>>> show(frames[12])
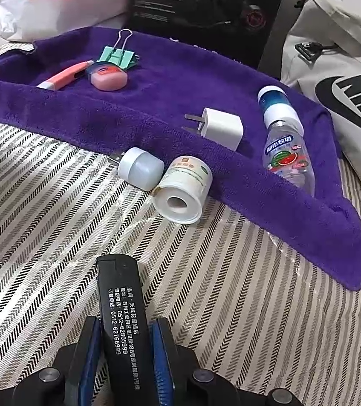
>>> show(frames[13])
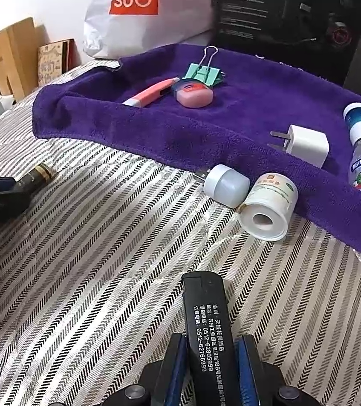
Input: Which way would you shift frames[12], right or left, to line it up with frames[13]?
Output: Right.
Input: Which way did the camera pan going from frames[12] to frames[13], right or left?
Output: Left.
